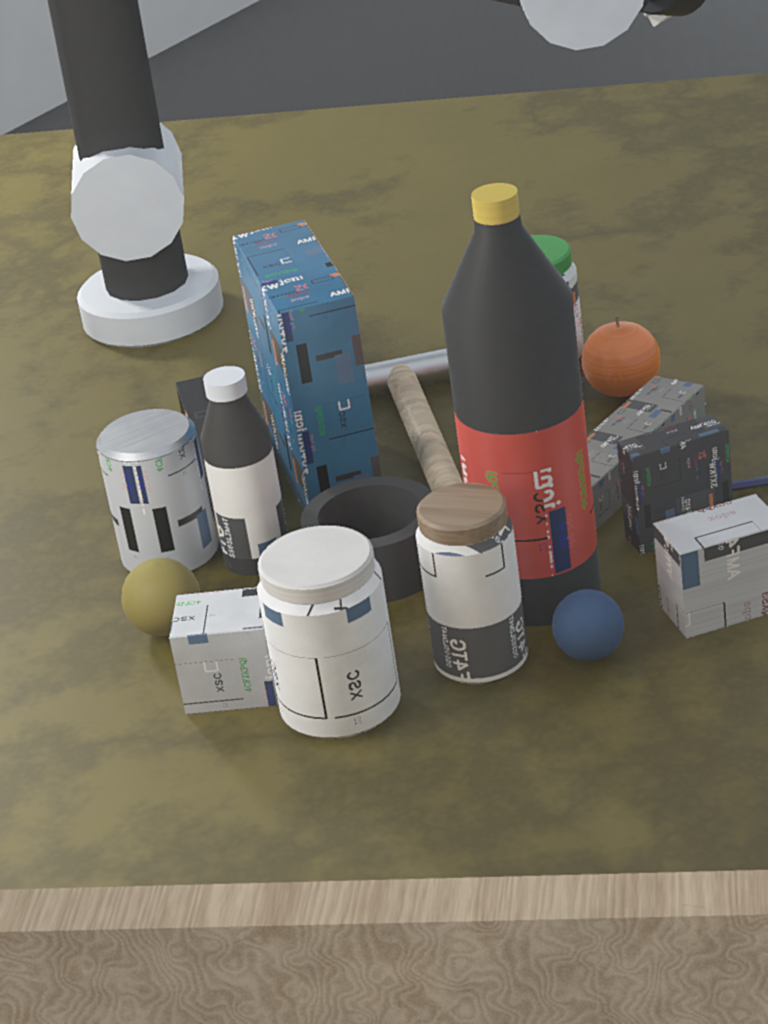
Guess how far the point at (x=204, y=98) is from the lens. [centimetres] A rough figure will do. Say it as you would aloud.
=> Five hundred sixteen centimetres
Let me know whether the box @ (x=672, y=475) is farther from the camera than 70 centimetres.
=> Yep
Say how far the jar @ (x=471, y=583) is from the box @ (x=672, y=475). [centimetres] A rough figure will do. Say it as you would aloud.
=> Twenty-two centimetres
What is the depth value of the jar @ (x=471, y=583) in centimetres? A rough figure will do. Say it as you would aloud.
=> One hundred fifty-four centimetres
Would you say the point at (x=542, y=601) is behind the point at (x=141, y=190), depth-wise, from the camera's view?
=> Nope
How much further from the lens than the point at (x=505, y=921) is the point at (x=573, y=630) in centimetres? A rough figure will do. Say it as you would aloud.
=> Eighty-seven centimetres
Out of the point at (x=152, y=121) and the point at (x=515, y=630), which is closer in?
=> The point at (x=515, y=630)
